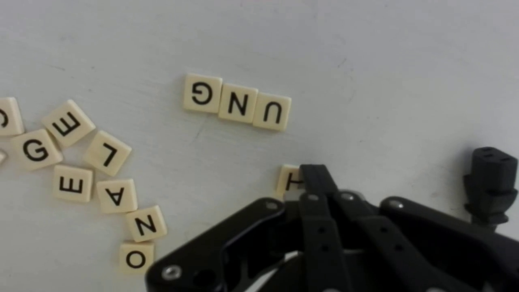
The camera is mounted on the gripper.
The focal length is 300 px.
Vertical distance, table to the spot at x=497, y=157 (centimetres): 1.8
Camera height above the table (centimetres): 16.4
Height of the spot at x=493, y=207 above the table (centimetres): 2.2
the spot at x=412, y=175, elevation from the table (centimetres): 0.0
